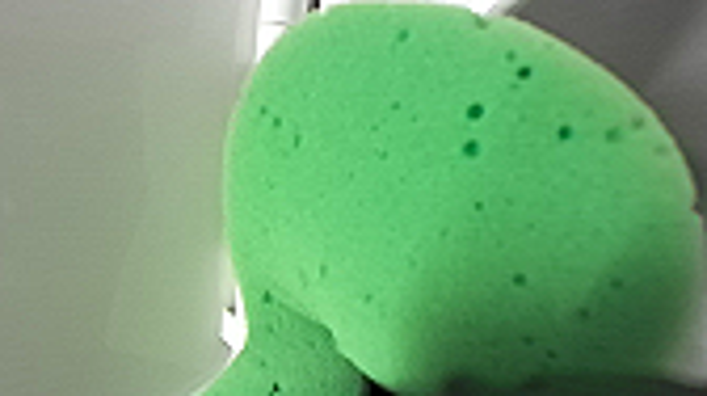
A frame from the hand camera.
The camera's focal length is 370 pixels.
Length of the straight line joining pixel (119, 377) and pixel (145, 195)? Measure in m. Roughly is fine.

0.10 meters

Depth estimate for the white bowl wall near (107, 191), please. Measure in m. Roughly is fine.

0.16 meters

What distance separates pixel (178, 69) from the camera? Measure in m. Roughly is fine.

0.16 meters

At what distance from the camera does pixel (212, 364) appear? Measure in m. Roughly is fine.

0.22 meters

